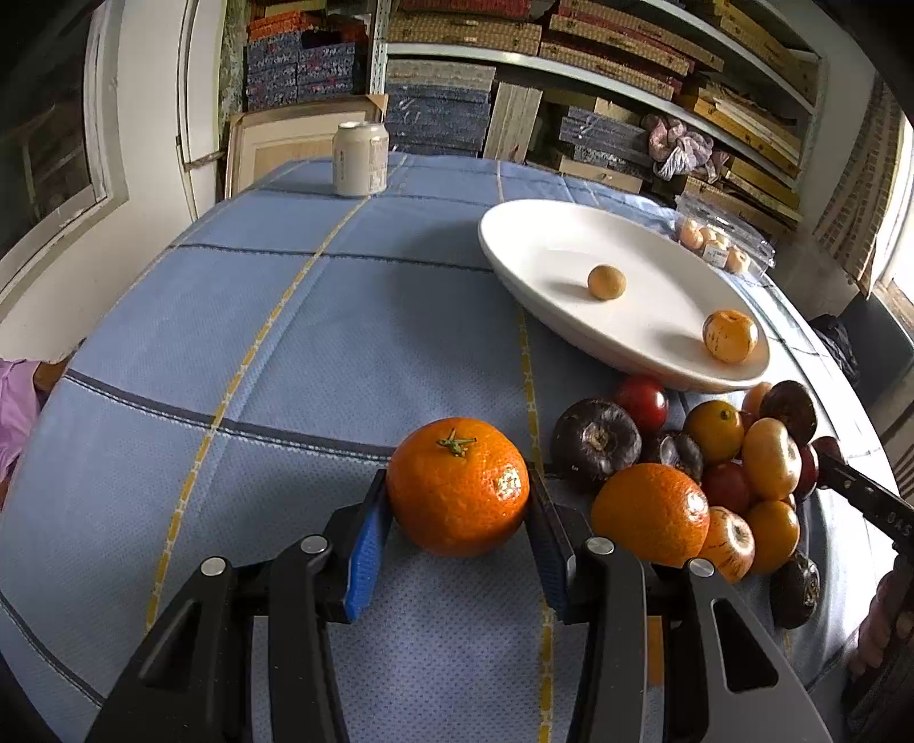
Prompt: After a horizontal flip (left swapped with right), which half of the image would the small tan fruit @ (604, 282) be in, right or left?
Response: left

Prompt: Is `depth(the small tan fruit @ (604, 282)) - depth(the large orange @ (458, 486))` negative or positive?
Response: positive

